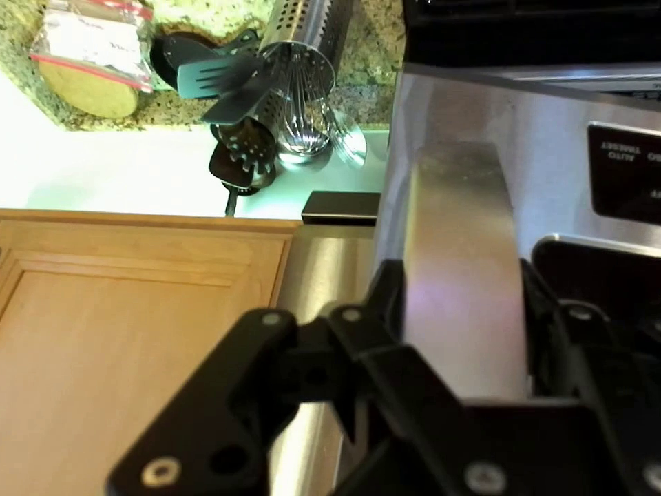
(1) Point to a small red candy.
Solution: No small red candy in view.
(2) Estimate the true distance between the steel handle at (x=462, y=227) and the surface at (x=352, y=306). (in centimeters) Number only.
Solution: 5.3
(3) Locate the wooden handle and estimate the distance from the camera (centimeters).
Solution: No wooden handle in view.
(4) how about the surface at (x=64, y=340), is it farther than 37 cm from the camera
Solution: Yes.
